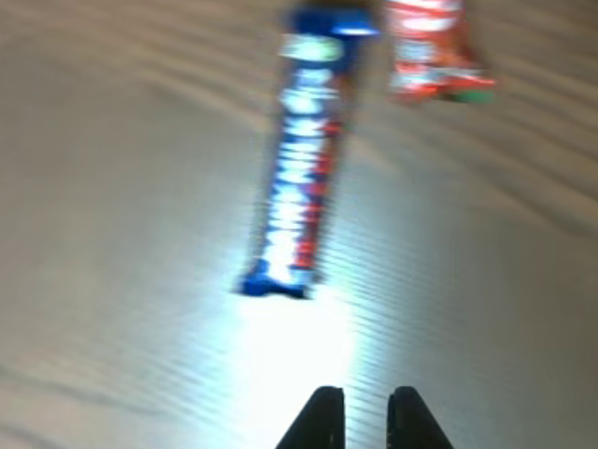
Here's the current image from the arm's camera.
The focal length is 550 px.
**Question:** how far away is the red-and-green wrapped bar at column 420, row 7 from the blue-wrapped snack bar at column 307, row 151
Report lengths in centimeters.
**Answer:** The distance is about 8.3 cm.

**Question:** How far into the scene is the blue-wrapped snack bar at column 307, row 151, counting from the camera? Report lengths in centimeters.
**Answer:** Roughly 26.1 cm.

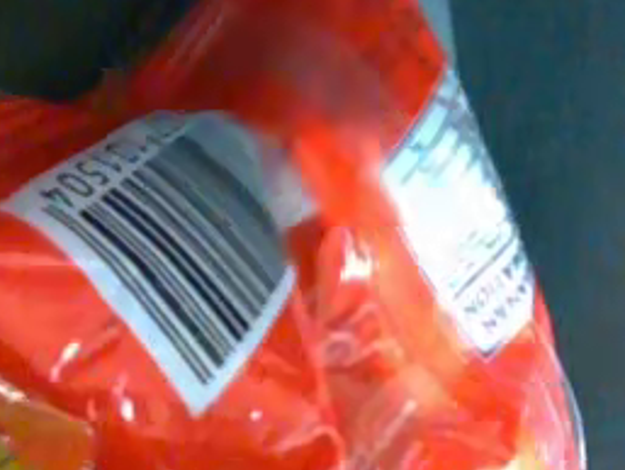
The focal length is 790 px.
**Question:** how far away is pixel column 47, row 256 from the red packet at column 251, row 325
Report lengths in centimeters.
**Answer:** The distance is about 2.0 cm.

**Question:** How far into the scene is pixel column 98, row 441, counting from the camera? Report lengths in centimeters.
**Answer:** Roughly 6.9 cm.

